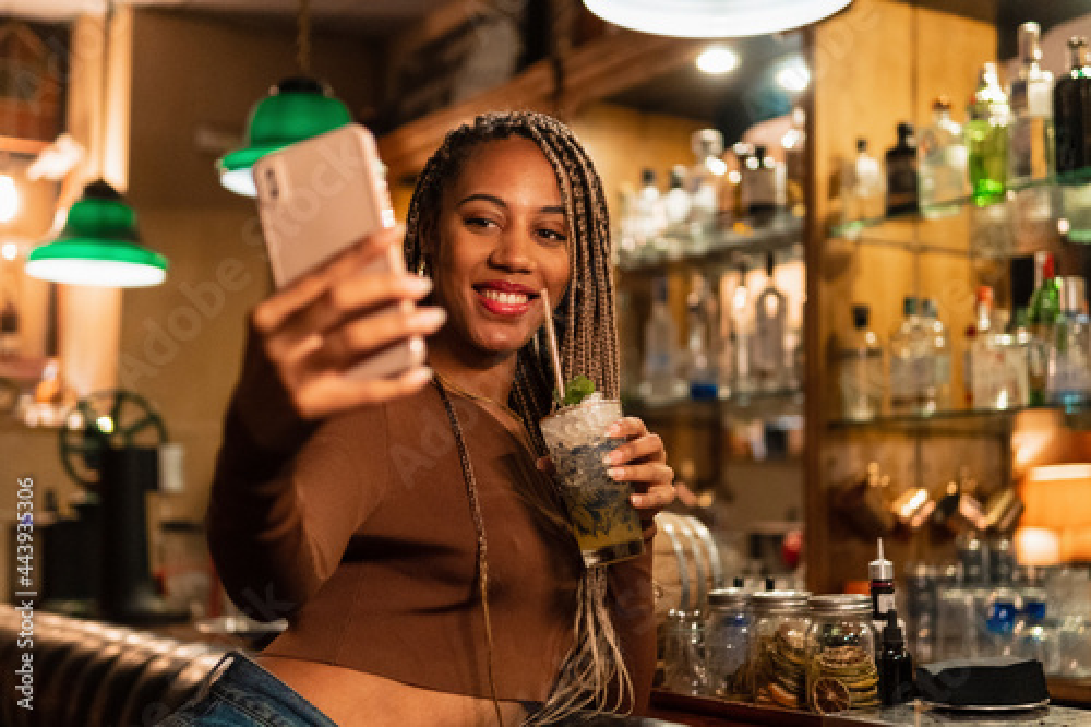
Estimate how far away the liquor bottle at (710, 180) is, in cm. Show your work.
Edge pixels: (710, 127), (704, 232)
True span ≈ 30.7 cm
Apparent span = sqrt((710 - 704)^2 + (232 - 127)^2) = 105 px
Focal length ≈ 1160 px
Depth = focal length * true span / apparent span = 1160 * 30.7 / 105 = 339.2 cm
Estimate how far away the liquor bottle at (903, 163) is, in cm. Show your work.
Edge pixels: (900, 122), (903, 215)
True span ≈ 21.2 cm
Apparent span = sqrt((903 - 900)^2 + (215 - 122)^2) = 93 px
Depth = focal length * true span / apparent span = 1160 * 21.2 / 93 = 264.4 cm
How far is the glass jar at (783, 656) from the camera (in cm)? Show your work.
Edge pixels: (779, 590), (779, 707)
True span ≈ 15.1 cm
Apparent span = 707 - 590 = 117 px
Depth = focal length * true span / apparent span = 1160 * 15.1 / 117 = 149.7 cm
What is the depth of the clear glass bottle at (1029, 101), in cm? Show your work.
Edge pixels: (1033, 21), (1030, 182)
True span ≈ 33.1 cm
Apparent span = sqrt((1033 - 1030)^2 + (182 - 21)^2) = 161 px
Depth = focal length * true span / apparent span = 1160 * 33.1 / 161 = 238.5 cm
